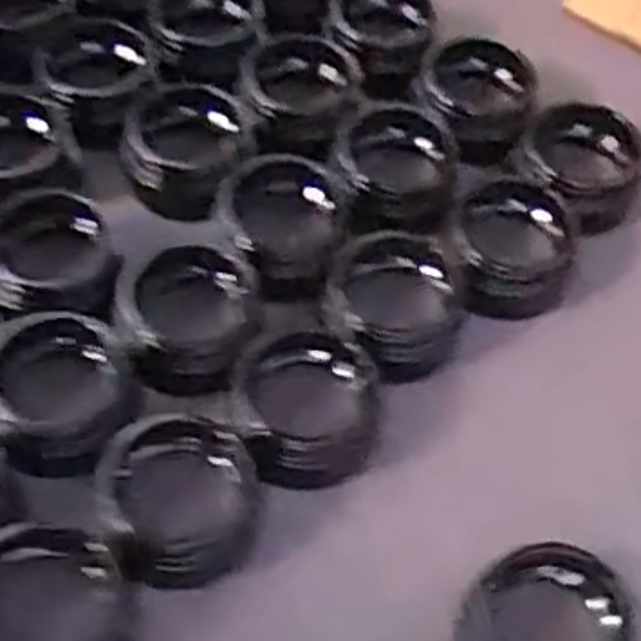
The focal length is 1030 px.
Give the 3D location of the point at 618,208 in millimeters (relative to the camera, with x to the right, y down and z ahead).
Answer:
(153, -57, 541)

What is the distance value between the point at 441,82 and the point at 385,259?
0.123 m

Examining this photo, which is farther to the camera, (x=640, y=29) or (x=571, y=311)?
(x=640, y=29)

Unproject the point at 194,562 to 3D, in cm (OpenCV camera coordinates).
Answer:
(-5.2, 9.9, 41.4)

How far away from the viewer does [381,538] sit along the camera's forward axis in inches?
17.00

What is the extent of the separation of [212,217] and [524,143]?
169 mm

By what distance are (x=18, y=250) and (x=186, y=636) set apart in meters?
0.209

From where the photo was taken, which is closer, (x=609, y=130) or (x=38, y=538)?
(x=38, y=538)

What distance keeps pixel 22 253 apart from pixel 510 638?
286 millimetres

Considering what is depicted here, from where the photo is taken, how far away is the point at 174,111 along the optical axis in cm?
56.7

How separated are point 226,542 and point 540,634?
5.15 inches

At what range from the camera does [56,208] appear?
0.514m

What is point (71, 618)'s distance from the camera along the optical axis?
0.384 metres

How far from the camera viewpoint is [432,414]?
0.468 m

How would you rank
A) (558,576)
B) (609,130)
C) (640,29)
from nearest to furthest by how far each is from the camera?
(558,576) < (609,130) < (640,29)

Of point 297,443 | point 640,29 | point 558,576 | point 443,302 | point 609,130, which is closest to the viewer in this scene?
point 558,576

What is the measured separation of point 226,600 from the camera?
0.414 meters

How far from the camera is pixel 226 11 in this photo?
62.6 cm

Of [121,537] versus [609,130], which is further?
[609,130]

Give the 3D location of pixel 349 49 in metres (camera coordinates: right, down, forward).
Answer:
(0.016, -0.152, 0.600)

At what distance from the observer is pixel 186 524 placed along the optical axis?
41.3cm

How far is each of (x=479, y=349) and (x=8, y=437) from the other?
0.220 metres

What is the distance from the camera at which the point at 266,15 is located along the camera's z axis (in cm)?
64.6
